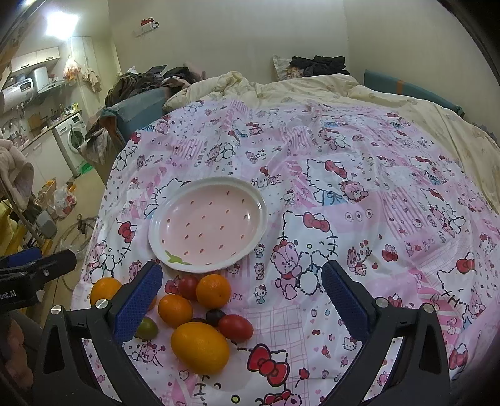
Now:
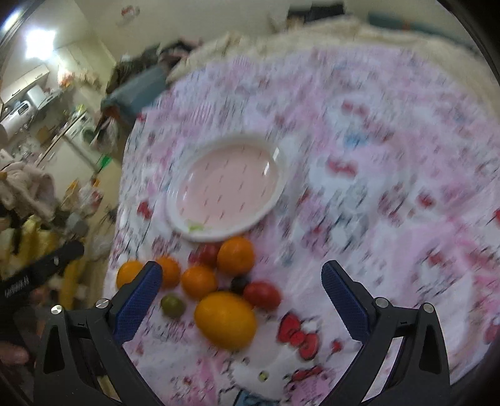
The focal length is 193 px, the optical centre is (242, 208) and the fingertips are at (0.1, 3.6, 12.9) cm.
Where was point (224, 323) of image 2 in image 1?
[202, 349]
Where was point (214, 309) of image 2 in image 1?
[192, 336]
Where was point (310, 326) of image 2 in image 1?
[279, 357]
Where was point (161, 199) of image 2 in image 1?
[144, 224]
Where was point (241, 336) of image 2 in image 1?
[216, 362]
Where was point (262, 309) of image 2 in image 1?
[232, 342]
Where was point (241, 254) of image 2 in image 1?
[219, 288]
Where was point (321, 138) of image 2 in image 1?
[301, 192]
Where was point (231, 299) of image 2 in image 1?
[207, 328]
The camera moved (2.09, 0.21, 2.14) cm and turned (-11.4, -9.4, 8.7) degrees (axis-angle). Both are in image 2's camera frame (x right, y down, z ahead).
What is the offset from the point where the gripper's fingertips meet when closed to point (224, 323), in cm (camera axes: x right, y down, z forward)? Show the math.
Match in image 1: (202, 349)
Lens distortion: too large to triangulate
Depth ≈ 14.3 cm
Right of the camera ≈ -1.5 cm
Down from the camera ≈ 9.8 cm
From the fingertips = (right, down, depth) - fingertips = (-1.5, 9.8, 14.3) - (0.1, 3.6, 12.9) = (-1.6, 6.2, 1.4) cm
Between the fingers? no
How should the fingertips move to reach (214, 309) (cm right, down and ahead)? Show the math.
Match in image 1: (192, 336)
Lens distortion: too large to triangulate
Depth ≈ 15.3 cm
Right of the camera ≈ -2.5 cm
Down from the camera ≈ 8.9 cm
From the fingertips = (right, down, depth) - fingertips = (-2.5, 8.9, 15.3) - (0.1, 3.6, 12.9) = (-2.6, 5.3, 2.4) cm
Between the fingers? no
